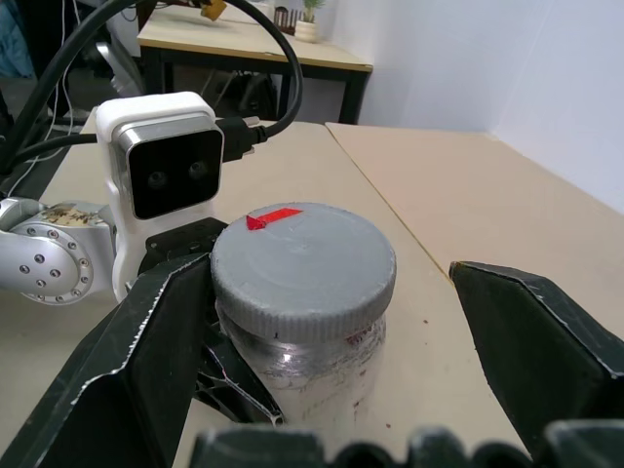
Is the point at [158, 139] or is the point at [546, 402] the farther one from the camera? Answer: point at [158, 139]
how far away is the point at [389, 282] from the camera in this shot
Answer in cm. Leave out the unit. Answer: 10
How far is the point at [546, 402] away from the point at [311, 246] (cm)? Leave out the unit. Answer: 6
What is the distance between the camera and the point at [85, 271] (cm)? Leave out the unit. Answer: 21
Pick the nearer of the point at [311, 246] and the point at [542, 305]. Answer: point at [542, 305]
